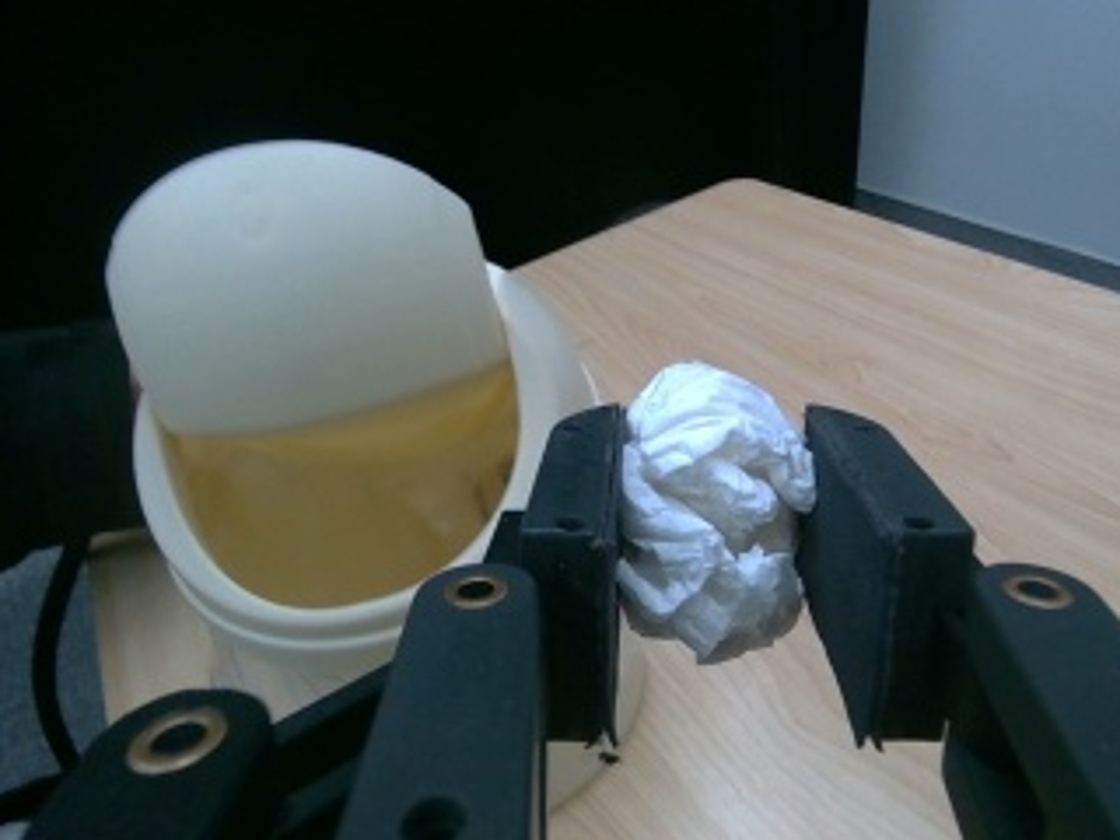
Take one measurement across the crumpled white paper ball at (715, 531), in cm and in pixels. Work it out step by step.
Real size ≈ 3.7 cm
Endpoints: (708, 663), (725, 373)
Size in pixels = √((725 - 708)² + (663 - 373)²) = 290 px
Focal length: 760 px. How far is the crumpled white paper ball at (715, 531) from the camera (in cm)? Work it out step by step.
Depth = focal length × real size / size in pixels = 760 × 3.7 / 290 = 9.7 cm
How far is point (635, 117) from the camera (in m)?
1.41
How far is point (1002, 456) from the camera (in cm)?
38.4
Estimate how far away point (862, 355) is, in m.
0.47
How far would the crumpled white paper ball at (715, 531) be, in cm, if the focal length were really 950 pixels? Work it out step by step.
Depth = focal length × real size / size in pixels = 950 × 3.7 / 290 = 12.1 cm
